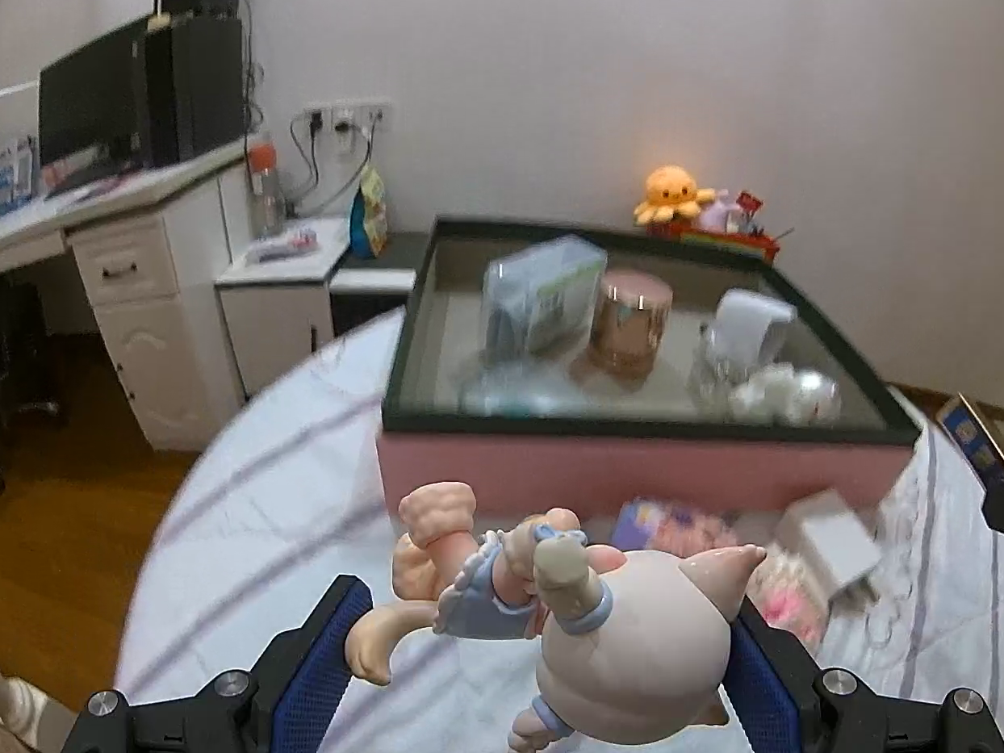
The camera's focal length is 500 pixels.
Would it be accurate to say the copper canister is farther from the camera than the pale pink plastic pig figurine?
Yes.
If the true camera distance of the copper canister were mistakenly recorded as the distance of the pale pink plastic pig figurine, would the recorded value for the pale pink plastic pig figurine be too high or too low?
Too high.
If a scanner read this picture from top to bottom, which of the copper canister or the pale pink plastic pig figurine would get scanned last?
The pale pink plastic pig figurine.
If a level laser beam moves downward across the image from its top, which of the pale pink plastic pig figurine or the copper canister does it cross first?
The copper canister.
